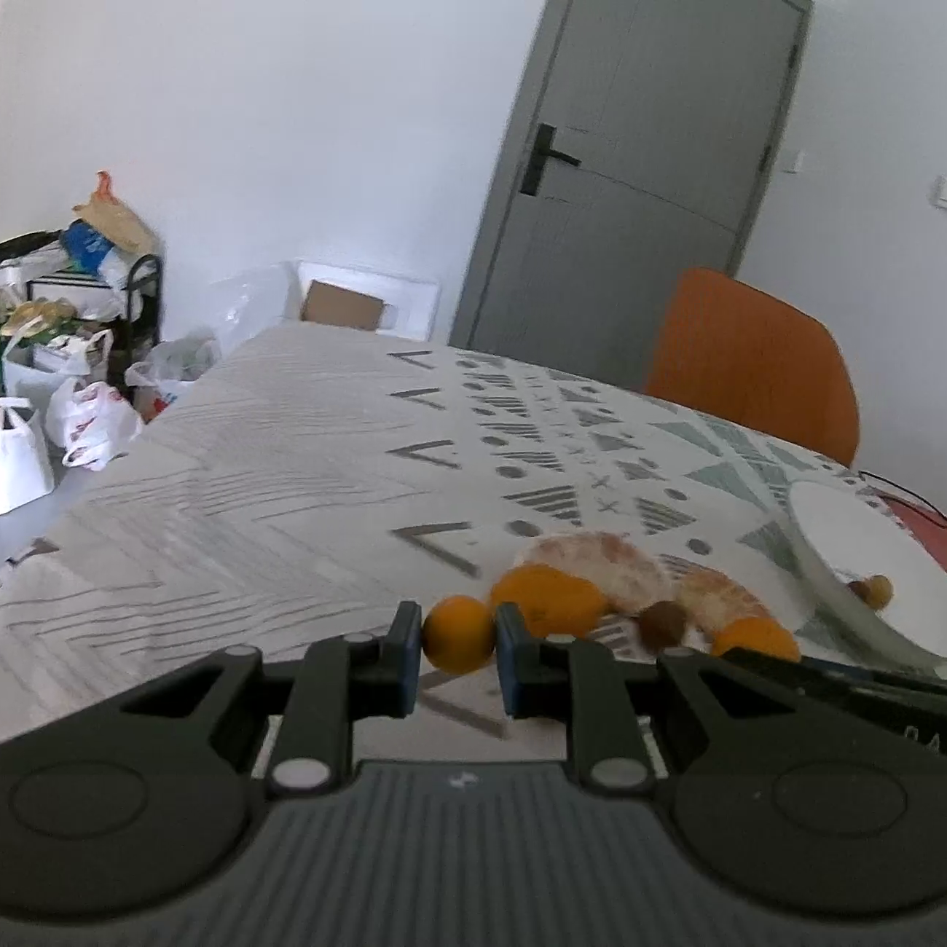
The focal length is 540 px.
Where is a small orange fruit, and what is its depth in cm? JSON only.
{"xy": [457, 629], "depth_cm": 13.5}
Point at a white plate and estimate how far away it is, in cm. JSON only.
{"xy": [841, 540], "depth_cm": 37.2}
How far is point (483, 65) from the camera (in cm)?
125.4
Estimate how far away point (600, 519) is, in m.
0.325
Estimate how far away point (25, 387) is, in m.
1.170
